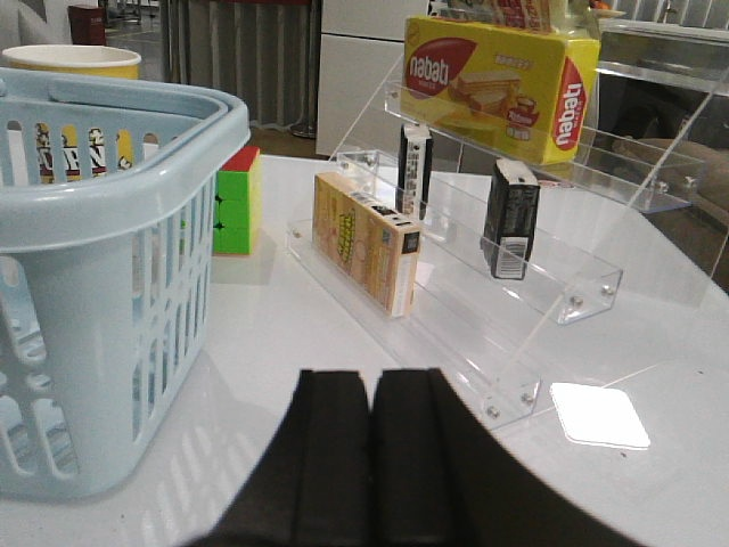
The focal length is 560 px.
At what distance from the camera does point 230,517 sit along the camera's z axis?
0.233ft

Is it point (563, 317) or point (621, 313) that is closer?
point (563, 317)

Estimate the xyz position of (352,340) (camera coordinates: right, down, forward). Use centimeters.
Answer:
(-0.7, 6.5, 45.5)

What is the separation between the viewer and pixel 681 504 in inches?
13.01

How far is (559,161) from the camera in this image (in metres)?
0.434

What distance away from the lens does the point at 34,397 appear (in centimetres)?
25.3

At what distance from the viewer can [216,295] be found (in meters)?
0.500

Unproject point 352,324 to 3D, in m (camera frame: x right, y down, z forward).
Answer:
(-0.007, 0.054, 0.476)

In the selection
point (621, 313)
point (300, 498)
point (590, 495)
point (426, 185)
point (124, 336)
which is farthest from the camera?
point (621, 313)

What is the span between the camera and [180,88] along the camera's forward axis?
386 mm

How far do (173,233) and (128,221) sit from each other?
3.25 inches

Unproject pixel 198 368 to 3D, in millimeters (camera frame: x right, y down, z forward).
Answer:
(-117, 78, 408)

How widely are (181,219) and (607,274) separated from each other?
0.266 meters

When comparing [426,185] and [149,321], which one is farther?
[426,185]

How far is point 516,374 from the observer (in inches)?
16.99

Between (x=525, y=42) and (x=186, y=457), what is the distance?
36.7 cm

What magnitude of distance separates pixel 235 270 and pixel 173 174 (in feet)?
1.049

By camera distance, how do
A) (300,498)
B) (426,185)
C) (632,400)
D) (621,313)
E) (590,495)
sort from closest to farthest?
(300,498) < (590,495) < (632,400) < (426,185) < (621,313)

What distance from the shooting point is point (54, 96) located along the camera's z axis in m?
0.384

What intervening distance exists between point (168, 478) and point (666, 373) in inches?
14.87

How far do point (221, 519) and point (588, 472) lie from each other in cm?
33.4

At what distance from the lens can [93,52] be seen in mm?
570

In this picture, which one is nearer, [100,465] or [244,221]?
[100,465]
